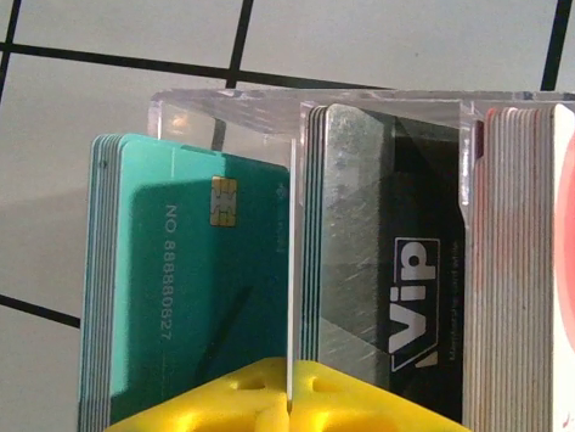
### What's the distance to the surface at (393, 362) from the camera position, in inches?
4.0

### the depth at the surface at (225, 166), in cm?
10.7

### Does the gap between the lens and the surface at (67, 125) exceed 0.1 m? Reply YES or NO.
YES

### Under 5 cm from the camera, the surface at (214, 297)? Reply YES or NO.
NO

